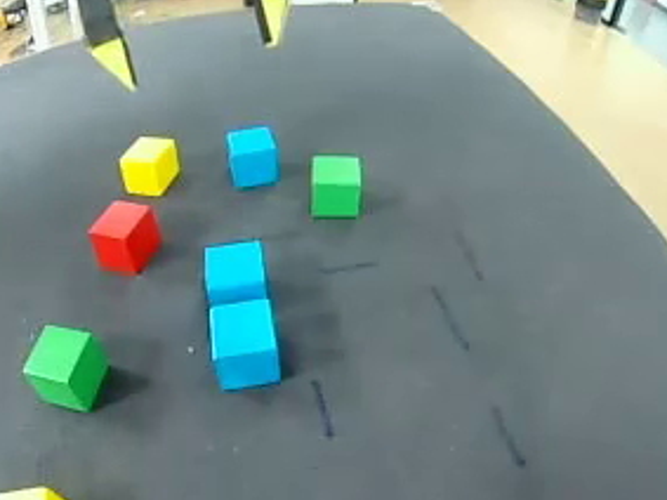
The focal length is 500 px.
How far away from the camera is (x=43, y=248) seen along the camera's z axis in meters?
0.310

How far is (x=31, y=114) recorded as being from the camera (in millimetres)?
460

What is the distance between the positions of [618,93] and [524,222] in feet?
8.715

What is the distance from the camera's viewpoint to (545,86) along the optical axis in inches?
90.22

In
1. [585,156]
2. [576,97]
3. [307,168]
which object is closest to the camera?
[307,168]

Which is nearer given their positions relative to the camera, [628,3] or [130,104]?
[130,104]

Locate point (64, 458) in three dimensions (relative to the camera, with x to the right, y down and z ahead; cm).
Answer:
(-13.7, 9.3, 20.5)

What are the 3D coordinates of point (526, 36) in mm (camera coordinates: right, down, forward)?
(1155, -1430, 2830)

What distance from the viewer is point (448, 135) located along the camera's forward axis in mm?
414

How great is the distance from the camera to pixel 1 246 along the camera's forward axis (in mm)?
314

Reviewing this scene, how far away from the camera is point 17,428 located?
21.5 cm

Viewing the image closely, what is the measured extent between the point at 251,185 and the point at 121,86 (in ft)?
0.846

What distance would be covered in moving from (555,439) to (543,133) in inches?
12.30

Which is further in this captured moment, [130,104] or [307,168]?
[130,104]

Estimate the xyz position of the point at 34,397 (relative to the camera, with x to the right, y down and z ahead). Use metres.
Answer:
(-0.166, 0.069, 0.229)

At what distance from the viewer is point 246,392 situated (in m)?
0.235

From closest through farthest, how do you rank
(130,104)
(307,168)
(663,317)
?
(663,317)
(307,168)
(130,104)

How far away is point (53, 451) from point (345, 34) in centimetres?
54.8

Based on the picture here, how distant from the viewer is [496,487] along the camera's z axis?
0.657 ft

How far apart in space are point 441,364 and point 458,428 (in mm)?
37

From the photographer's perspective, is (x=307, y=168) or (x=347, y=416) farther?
(x=307, y=168)

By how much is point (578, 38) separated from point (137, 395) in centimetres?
366.0

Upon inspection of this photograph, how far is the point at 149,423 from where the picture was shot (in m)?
0.221
